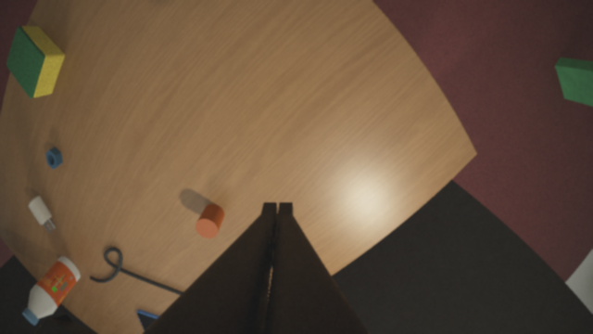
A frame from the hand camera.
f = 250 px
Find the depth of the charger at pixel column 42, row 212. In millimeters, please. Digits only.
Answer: 255
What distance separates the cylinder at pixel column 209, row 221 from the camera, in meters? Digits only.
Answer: 0.242
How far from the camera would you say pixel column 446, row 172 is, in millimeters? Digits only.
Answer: 263
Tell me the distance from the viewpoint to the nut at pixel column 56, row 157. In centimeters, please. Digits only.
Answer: 23.4
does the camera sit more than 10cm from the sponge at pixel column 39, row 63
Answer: Yes
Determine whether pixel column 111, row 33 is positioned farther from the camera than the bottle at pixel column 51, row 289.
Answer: No
